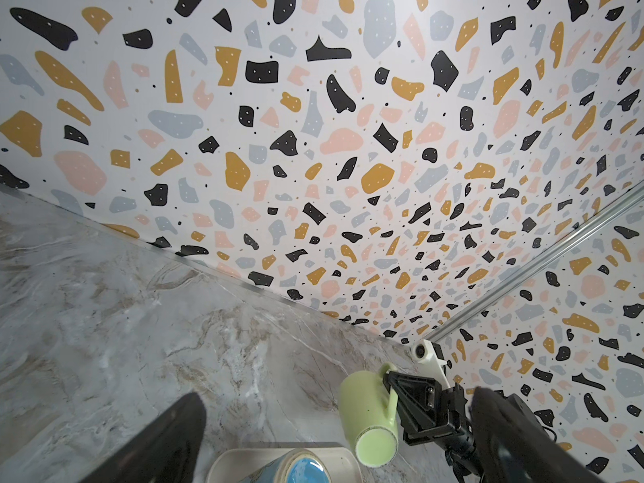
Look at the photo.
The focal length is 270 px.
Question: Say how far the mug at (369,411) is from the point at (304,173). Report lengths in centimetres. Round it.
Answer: about 36 centimetres

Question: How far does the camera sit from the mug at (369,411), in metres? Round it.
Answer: about 0.35 metres

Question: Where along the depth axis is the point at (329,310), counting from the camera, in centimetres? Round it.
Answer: about 74 centimetres

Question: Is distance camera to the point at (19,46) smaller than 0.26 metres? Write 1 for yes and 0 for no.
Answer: 0

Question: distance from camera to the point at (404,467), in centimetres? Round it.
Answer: about 55 centimetres

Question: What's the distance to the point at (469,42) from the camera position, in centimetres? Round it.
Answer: about 41 centimetres

